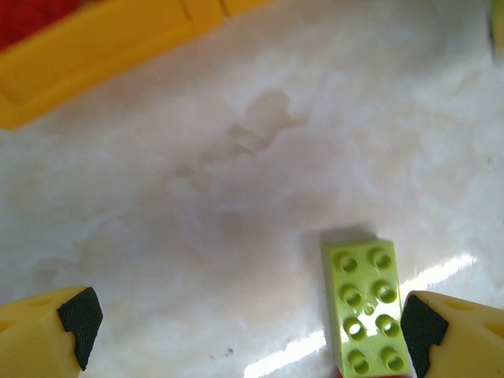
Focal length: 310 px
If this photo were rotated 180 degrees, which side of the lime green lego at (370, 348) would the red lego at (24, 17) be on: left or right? right
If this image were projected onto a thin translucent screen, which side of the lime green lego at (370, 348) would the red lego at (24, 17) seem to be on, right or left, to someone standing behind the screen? right
